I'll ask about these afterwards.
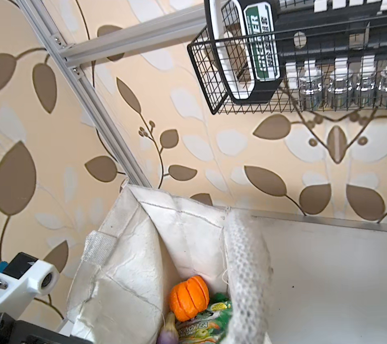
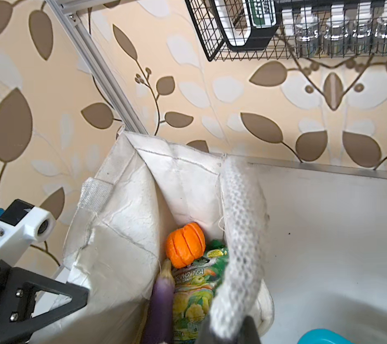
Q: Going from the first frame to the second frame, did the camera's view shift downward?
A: yes
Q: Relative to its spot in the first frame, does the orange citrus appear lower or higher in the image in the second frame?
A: higher
